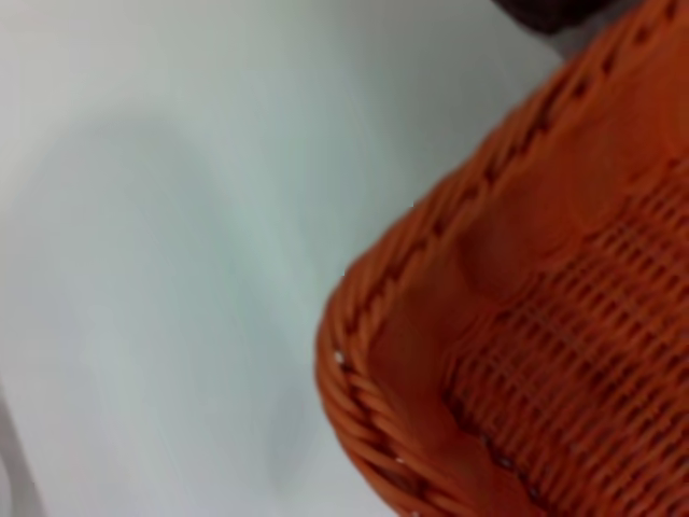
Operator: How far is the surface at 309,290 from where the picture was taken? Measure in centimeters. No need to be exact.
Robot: 26 cm
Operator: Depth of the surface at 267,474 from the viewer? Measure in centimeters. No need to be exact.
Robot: 25 cm
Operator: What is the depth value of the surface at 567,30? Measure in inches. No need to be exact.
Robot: 10 in
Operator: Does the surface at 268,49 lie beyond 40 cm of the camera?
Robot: no
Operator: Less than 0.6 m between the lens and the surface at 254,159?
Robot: yes
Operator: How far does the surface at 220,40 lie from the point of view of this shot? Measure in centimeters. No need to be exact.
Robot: 28 cm
